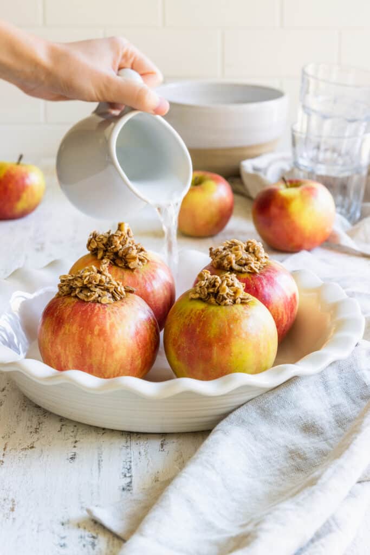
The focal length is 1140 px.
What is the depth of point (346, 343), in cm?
81.5
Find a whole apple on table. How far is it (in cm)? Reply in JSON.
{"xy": [294, 214], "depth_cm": 109.5}
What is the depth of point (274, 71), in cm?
153.7
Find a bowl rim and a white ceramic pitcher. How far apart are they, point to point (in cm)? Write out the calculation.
Bowl rim: pixel (222, 83), depth ≈ 135.2 cm
White ceramic pitcher: pixel (122, 162), depth ≈ 101.2 cm
Offset in the image plane ≈ 16.3 cm
Depth offset = 135.2 - 101.2 = 34.0 cm
Distance = sqrt(offset in the image plane^2 + depth offset^2) = sqrt(16.3^2 + 34.0^2) = 37.7 cm
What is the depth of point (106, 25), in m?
1.508
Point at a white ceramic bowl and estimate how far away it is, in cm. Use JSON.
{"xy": [226, 121], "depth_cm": 120.6}
